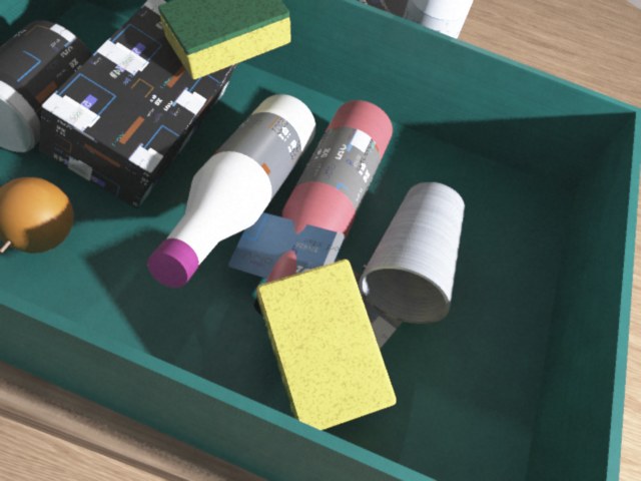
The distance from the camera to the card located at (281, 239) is 49.4 cm.
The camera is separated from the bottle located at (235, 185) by 45.5 cm.
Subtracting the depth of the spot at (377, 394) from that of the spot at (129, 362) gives -7.1 cm.
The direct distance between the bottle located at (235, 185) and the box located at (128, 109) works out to 12.7 cm.
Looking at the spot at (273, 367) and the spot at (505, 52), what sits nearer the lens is the spot at (273, 367).
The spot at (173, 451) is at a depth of 43.2 cm.
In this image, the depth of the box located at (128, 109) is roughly 50.3 cm.
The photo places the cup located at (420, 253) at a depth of 47.0 cm.
